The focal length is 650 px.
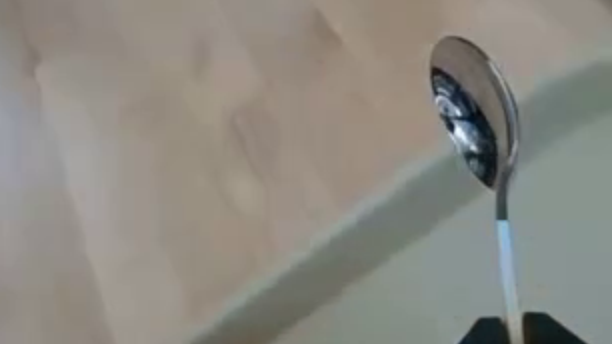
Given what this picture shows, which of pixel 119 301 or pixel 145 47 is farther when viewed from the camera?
pixel 145 47

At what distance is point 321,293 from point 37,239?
0.222 m

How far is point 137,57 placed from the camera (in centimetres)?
45.5

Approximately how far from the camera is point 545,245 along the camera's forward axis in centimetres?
24.0

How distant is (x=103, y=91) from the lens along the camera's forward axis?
1.506ft

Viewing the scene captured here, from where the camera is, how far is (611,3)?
10.83 inches

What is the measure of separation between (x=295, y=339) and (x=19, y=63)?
35.0 cm

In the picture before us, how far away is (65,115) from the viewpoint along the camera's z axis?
470 millimetres

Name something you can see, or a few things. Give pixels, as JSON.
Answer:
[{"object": "silver bowl", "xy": [471, 107]}]

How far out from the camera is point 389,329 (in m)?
0.263

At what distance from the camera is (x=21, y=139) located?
19.11 inches

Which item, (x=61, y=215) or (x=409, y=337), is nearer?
(x=409, y=337)

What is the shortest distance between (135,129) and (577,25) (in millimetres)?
267

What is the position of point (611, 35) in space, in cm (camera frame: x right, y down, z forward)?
(13.3, -6.1, 26.8)

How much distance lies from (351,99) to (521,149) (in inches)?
4.21

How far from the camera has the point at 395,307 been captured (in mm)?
266

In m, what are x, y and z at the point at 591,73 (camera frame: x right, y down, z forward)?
(0.111, -0.040, 0.241)

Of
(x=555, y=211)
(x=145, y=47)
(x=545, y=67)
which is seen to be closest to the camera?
(x=555, y=211)
